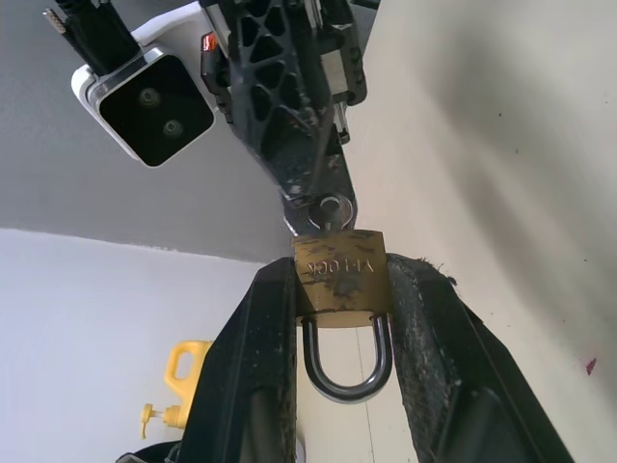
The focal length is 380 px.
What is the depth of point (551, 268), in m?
0.165
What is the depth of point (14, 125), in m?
0.606
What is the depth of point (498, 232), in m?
0.207
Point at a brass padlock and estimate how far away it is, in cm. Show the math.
Pixel: (341, 267)
Edges: (335, 233), (356, 401)
Apparent size = sqrt((356 - 335)^2 + (401 - 233)^2) = 169 px
True size ≈ 4.1 cm
Depth = focal length * true size / apparent size = 380 * 4.1 / 169 = 9.2 cm
